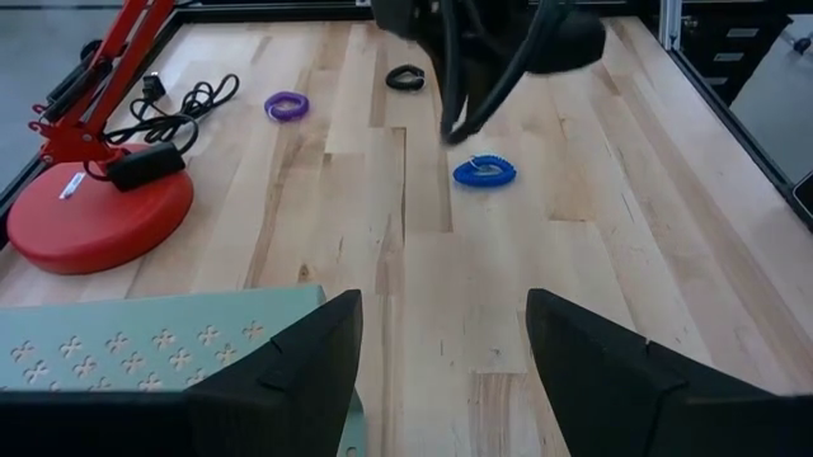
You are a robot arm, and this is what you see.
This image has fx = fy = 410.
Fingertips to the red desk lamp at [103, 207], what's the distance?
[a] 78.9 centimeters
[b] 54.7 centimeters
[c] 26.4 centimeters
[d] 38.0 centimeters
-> d
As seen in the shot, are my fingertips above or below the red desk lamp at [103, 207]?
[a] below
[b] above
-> a
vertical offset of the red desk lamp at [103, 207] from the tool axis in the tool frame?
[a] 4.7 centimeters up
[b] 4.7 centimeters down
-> b
